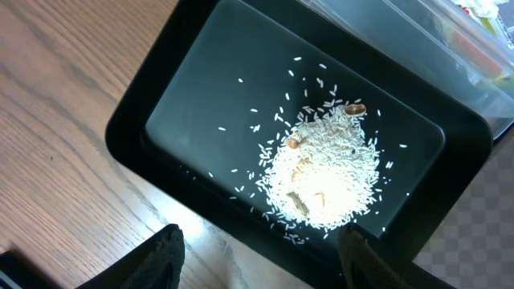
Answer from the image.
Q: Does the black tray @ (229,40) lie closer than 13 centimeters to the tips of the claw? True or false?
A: false
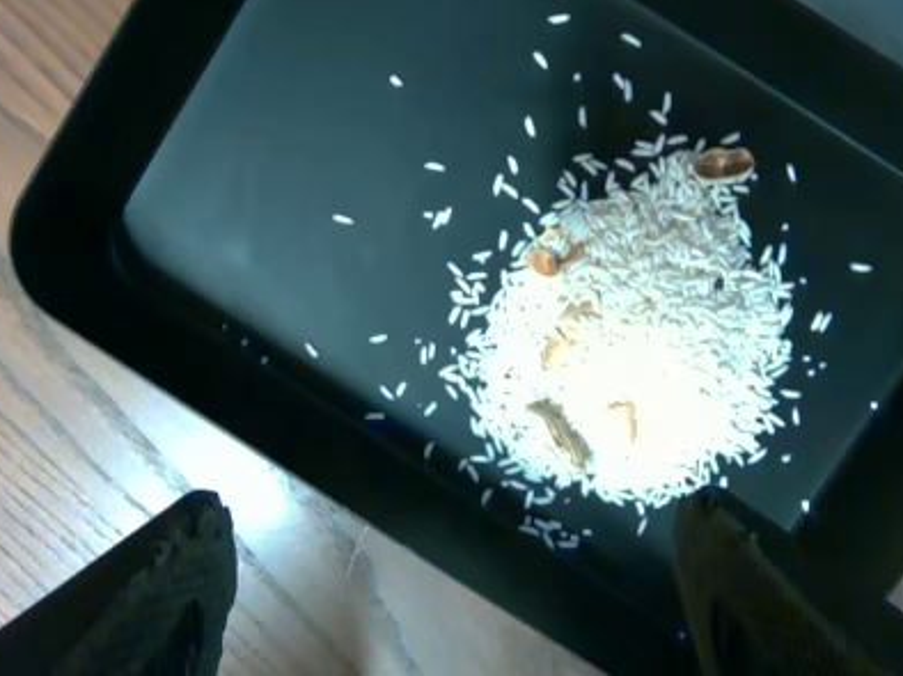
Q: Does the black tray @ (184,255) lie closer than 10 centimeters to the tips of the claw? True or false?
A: false
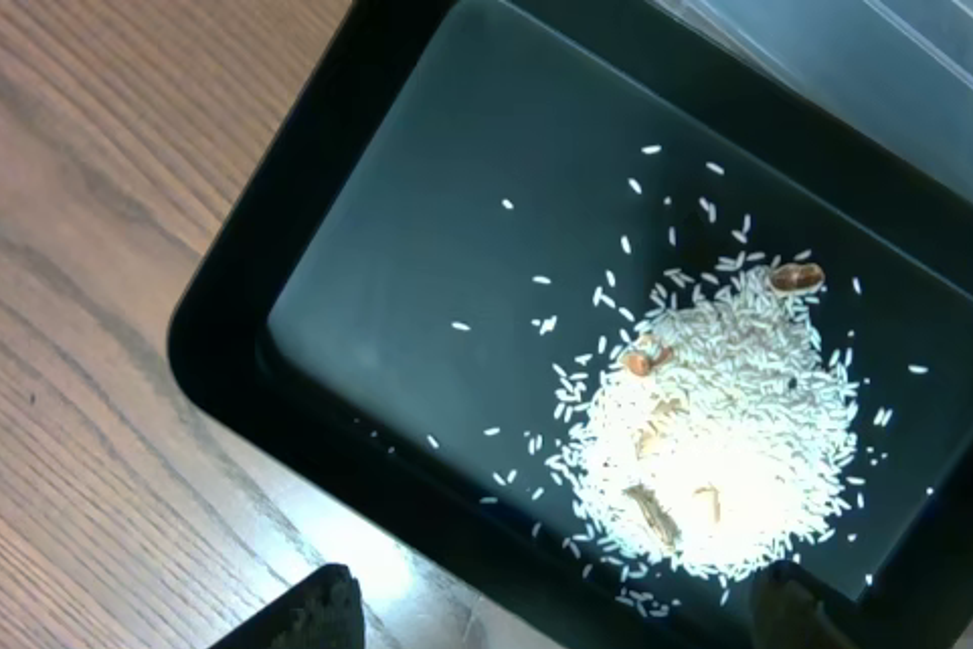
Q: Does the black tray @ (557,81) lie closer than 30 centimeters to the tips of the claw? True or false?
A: true
